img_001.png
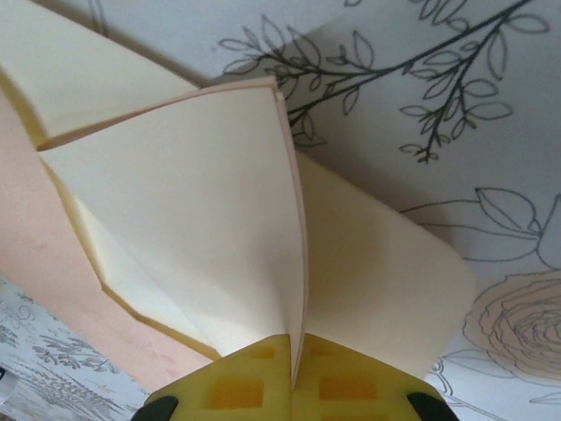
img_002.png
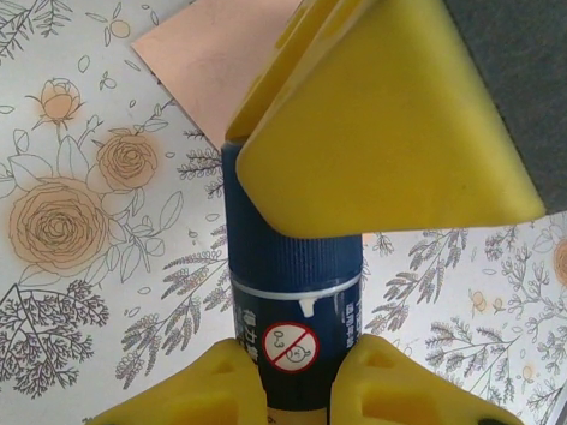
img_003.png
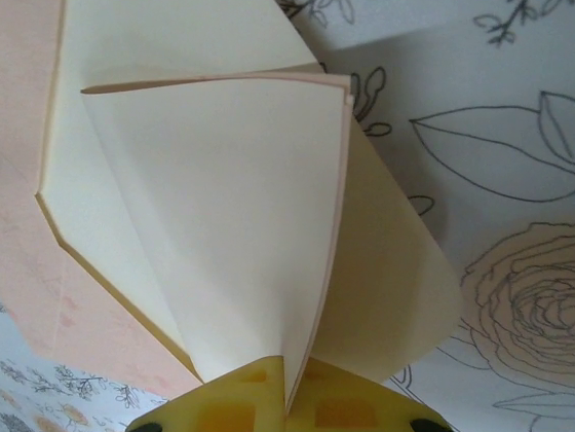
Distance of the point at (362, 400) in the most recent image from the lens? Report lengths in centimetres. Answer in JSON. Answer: {"value_cm": 7.1}
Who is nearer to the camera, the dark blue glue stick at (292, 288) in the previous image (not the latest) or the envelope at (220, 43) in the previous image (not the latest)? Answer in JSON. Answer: {"value": "dark blue glue stick"}
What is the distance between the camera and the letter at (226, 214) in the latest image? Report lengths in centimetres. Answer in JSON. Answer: {"value_cm": 8.3}
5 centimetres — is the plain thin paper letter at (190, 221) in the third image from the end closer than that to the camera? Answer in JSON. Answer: {"value": false}
